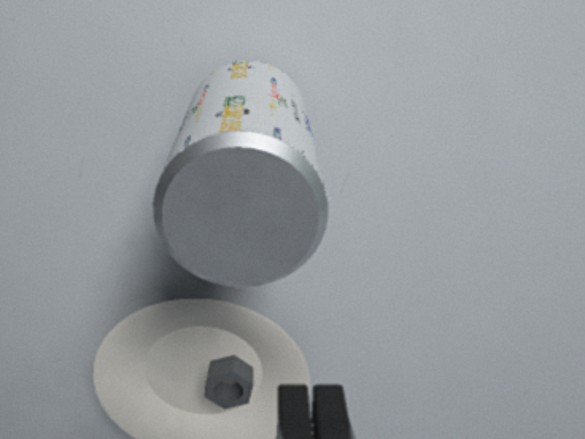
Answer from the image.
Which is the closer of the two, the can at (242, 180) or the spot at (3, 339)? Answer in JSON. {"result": "can at (242, 180)"}
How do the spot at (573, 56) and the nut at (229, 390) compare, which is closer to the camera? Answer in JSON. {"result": "spot at (573, 56)"}
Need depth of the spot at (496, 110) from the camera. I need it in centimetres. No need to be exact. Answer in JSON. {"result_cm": 31}
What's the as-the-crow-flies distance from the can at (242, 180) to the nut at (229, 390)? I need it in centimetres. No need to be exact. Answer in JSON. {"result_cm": 25}
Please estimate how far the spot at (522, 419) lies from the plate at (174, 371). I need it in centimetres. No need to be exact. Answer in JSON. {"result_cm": 27}
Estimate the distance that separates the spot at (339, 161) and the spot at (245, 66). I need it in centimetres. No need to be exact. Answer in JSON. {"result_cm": 8}
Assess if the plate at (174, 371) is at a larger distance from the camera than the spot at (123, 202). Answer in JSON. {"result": true}
